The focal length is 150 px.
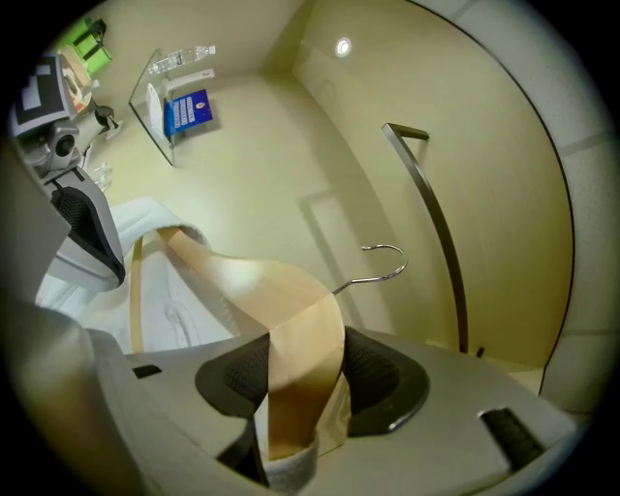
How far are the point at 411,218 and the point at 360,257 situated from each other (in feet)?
0.76

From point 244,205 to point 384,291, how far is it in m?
0.56

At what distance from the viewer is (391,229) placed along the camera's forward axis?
0.56 meters

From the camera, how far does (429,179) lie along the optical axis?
34.7 centimetres

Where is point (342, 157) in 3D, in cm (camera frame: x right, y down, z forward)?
(11.8, -36.8, 52.3)

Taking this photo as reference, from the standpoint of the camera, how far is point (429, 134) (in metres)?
0.28

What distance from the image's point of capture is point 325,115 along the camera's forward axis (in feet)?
1.74

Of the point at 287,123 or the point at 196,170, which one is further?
the point at 287,123

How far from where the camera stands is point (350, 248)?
1.590ft

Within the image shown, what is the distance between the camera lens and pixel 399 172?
0.42 meters

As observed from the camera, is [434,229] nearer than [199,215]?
No

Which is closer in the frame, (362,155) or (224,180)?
(224,180)

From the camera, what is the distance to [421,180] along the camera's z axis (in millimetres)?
229

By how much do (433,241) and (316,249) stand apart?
0.40 meters

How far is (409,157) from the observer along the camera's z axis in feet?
0.74

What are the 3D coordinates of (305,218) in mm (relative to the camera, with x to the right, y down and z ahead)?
(-22, -98, 446)

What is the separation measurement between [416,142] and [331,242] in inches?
15.99
